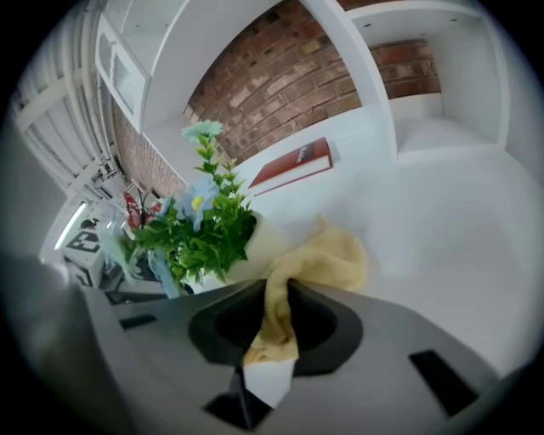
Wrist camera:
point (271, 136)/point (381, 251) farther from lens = Point (271, 136).
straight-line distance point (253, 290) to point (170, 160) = 0.665 metres.
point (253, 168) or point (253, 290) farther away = Point (253, 168).
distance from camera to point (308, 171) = 0.301 metres.
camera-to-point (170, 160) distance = 0.454 metres.
